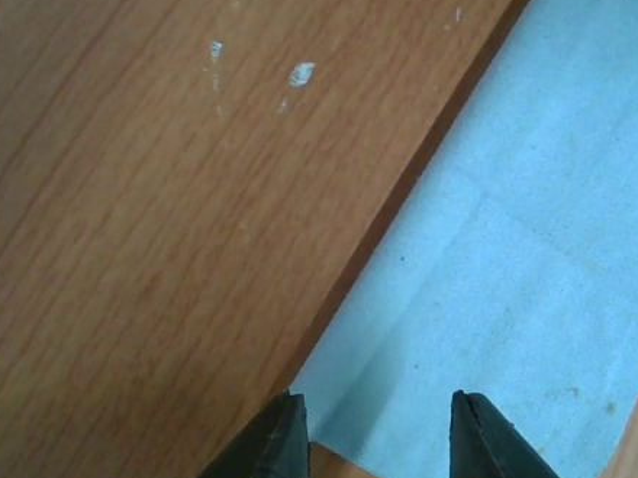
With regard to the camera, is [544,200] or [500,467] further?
[544,200]

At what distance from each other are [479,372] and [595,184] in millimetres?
49

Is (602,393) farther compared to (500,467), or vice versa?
(602,393)

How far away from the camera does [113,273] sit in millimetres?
117

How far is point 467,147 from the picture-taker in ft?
0.392

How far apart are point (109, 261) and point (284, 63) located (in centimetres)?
5.4

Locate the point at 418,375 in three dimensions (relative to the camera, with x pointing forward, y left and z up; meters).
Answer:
(0.118, -0.021, -0.029)

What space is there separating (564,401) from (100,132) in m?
0.113

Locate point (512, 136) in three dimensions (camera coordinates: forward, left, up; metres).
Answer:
(0.120, -0.042, 0.022)

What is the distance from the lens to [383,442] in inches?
4.65

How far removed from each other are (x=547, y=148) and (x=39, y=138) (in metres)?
0.105

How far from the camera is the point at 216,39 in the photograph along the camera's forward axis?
118 mm

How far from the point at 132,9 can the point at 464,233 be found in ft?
0.272

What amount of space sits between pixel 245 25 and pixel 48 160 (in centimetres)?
4.8

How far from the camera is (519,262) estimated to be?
0.120 meters

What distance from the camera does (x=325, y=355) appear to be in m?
0.118

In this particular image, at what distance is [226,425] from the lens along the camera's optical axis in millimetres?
118

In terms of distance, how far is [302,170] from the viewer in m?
0.119

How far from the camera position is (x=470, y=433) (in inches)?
3.19

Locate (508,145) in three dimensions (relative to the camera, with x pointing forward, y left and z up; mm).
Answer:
(120, -41, 20)

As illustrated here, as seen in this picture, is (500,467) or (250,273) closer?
(500,467)
